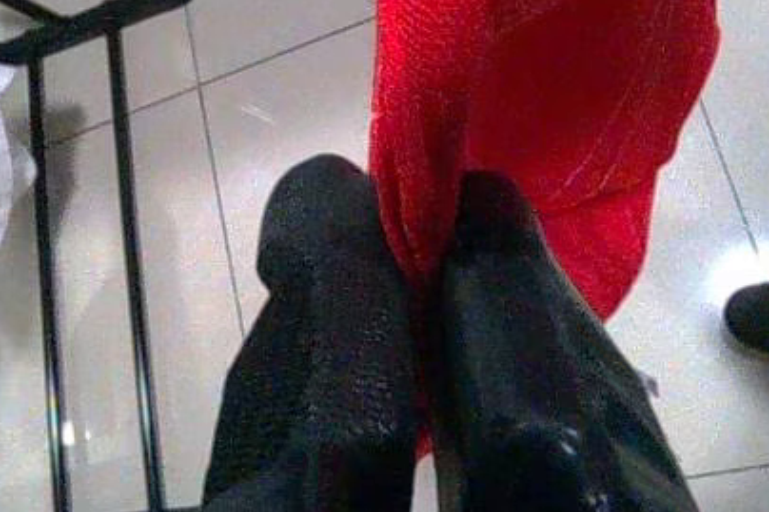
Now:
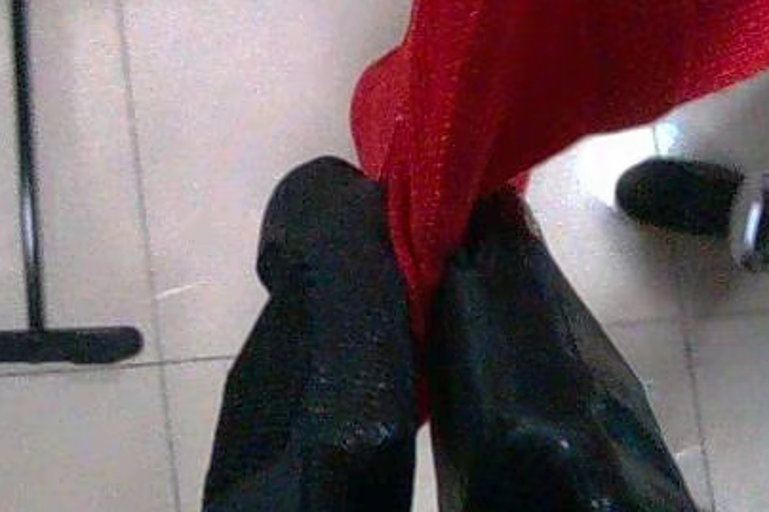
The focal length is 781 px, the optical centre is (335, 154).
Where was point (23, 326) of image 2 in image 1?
[144, 508]
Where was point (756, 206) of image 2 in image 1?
out of view
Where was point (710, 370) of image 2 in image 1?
out of view
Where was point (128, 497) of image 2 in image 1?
out of view
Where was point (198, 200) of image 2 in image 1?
hidden
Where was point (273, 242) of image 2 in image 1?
on the gripper
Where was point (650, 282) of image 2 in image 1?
out of view
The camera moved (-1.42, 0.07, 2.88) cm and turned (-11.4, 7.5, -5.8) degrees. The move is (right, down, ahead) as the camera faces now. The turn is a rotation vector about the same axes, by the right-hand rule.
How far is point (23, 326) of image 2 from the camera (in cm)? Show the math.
Same point in image 1: (144, 508)
Lens distortion: small
Corrected for the turn = (144, 508) rotated by (11.4, -7.5, 5.8) degrees = (21, 320)
Parallax in y = 320 - 326 = -6 px, too small to triangulate
Estimated depth: about 85.0 cm
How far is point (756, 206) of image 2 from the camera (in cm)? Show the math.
Same point in image 1: out of view, so can't triangulate
Estimated depth: about 46.9 cm
